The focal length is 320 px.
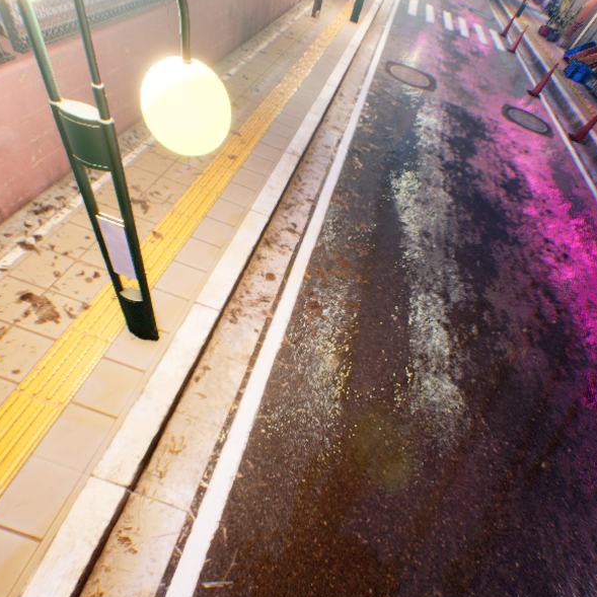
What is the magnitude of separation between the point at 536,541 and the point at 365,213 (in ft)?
12.2

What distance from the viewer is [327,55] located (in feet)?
23.5

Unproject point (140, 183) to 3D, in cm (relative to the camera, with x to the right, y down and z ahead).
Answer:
(-169, -122, 344)

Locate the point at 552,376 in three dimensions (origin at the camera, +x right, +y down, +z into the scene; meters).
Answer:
(2.76, 0.85, 3.54)

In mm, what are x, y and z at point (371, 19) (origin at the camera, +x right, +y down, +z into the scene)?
(2203, -8444, 9889)

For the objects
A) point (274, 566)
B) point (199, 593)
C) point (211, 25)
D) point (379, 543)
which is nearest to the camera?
point (199, 593)

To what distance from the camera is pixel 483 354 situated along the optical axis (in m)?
3.49

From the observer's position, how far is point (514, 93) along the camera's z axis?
9639mm

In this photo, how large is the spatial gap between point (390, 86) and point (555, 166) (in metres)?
4.03

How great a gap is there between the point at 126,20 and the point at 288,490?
15.2ft

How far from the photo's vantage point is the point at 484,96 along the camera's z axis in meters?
8.80

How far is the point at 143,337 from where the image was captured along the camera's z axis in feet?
7.99

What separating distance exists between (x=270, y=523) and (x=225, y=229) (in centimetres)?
258

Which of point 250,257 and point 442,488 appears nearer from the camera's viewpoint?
point 442,488

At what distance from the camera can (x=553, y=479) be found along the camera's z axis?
9.32ft

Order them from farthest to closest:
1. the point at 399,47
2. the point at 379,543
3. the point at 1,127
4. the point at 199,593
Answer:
the point at 399,47 > the point at 1,127 > the point at 379,543 > the point at 199,593

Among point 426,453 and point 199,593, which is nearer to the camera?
point 199,593

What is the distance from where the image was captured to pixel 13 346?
7.30ft

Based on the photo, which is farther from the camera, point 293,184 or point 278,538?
point 293,184

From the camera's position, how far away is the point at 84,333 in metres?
2.39

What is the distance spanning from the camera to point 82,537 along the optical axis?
175cm

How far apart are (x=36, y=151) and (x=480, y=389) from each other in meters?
4.62

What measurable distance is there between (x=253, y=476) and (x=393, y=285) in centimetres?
249
